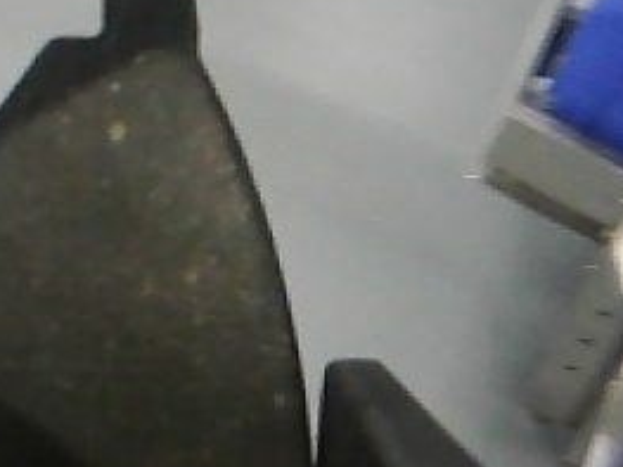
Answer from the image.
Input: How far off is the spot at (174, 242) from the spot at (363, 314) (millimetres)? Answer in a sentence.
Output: The estimated distance from the spot at (174, 242) to the spot at (363, 314) is 1286 mm.
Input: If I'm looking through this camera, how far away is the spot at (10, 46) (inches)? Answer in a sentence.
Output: The spot at (10, 46) has a depth from the camera of 61.7 in.
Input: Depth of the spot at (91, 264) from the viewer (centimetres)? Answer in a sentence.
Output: Relative to the camera, the spot at (91, 264) sits at a depth of 11.4 cm.
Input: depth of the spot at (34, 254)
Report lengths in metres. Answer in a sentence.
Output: Measured from the camera, the spot at (34, 254) is 0.114 m away.
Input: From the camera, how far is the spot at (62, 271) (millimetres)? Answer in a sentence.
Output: The spot at (62, 271) lies at roughly 114 mm from the camera.
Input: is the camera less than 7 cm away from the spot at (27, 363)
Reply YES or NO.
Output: NO
